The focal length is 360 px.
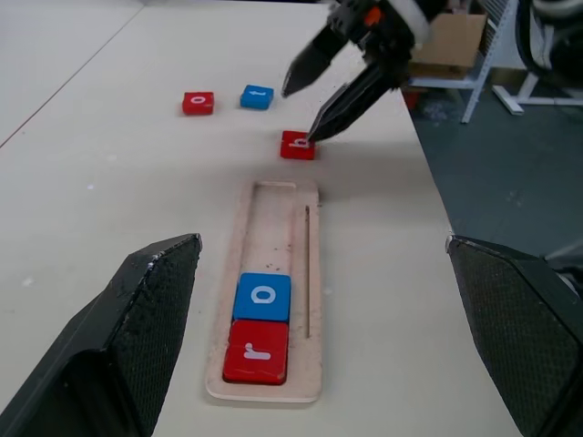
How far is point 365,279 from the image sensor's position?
22.4 cm

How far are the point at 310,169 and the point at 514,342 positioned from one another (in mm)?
238

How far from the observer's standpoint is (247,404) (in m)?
0.169

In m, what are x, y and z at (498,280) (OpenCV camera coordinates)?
(0.046, 0.013, 0.078)

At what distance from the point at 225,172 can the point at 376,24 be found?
0.500 ft

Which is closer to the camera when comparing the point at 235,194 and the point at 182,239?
the point at 182,239

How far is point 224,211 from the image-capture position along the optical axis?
25.5 centimetres

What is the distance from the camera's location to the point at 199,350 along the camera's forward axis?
185 millimetres

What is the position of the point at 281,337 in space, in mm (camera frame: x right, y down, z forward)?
(-4, 61, 189)

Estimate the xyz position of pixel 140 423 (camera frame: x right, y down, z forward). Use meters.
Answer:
(-0.028, 0.038, 0.066)

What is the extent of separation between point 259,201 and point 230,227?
0.105 ft

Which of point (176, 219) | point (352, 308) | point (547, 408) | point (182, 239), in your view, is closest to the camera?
point (547, 408)

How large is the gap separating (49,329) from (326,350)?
0.480 ft

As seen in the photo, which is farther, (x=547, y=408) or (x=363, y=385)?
(x=363, y=385)

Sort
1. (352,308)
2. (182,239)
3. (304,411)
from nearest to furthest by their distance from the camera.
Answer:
(182,239) → (304,411) → (352,308)

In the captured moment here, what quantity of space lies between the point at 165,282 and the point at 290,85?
10.86 inches

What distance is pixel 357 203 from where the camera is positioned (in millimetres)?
273

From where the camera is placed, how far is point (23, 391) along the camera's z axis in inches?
2.08

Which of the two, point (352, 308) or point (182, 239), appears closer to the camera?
point (182, 239)

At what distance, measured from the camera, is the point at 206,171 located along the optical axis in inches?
11.28

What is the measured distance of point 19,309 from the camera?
0.194 metres

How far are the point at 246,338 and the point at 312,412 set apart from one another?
0.160 feet

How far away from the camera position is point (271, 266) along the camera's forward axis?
22.6 cm
